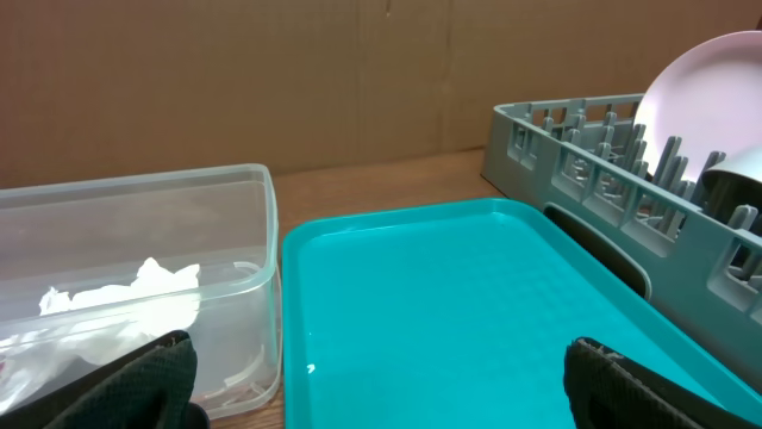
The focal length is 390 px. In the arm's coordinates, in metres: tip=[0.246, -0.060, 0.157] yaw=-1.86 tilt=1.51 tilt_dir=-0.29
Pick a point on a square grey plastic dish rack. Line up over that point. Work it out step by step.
Square grey plastic dish rack: pixel (564, 165)
Spot straight below the gripper: below the image
Error right in the image ≈ 0.206 m
Error up in the image ≈ 0.340 m
Image right, in the arm's axes = (cos(yaw), sin(yaw)) = (cos(-1.86), sin(-1.86)) = (-0.285, -0.958)
Image up, in the arm's axes = (-sin(yaw), cos(yaw)) = (0.958, -0.285)
Move = error right × image right + error up × image up = 0.206 × (-0.285, -0.958) + 0.340 × (0.958, -0.285) = (0.267, -0.294) m
Goal = tip + move = (0.246, -0.060) + (0.267, -0.294) = (0.513, -0.354) m
Distance to move = √(0.267² + (-0.294)²) = 0.397 m
Lined up already (within 0.02 m)? 0.397 ≥ 0.02, so no
